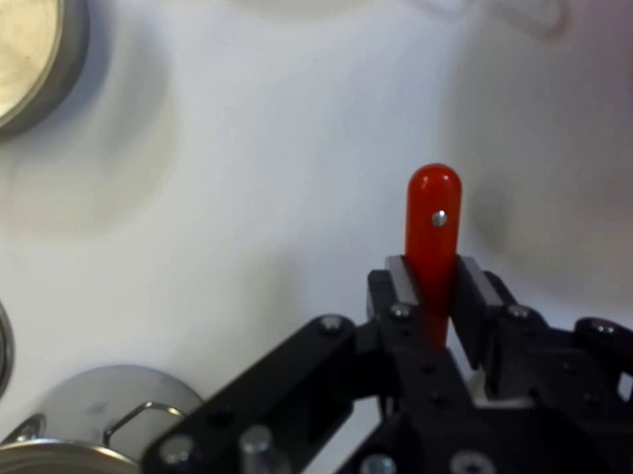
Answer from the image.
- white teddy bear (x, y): Not found.
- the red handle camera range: 15.3 cm.
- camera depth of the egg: Not found.
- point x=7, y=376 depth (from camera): 22.9 cm.
